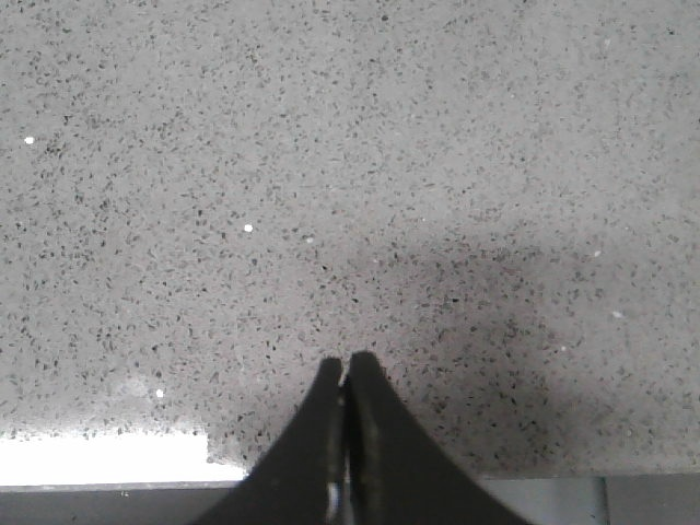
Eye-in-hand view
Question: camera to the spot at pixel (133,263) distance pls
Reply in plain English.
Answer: From the viewpoint of this photo, the spot at pixel (133,263) is 23.5 cm away.

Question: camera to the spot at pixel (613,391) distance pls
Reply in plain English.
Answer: From the viewpoint of this photo, the spot at pixel (613,391) is 23.6 cm away.

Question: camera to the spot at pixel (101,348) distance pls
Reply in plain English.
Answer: From the viewpoint of this photo, the spot at pixel (101,348) is 22.7 cm away.

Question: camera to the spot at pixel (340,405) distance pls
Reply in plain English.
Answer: From the viewpoint of this photo, the spot at pixel (340,405) is 9.1 cm away.

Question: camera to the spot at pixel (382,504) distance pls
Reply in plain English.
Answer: From the viewpoint of this photo, the spot at pixel (382,504) is 6.4 cm away.

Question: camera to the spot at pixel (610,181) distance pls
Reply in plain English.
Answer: From the viewpoint of this photo, the spot at pixel (610,181) is 25.8 cm away.

